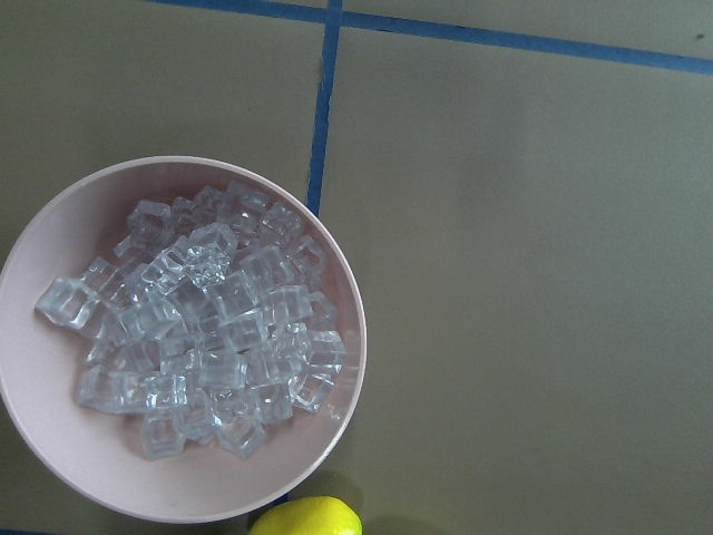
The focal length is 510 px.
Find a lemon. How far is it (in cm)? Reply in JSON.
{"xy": [318, 515], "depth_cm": 35.3}
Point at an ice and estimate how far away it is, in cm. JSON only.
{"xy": [162, 440], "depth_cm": 33.1}
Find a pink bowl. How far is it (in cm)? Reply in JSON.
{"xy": [87, 446], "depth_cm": 30.9}
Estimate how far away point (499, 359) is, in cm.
38.1
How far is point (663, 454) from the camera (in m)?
0.390
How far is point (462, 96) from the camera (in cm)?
36.4
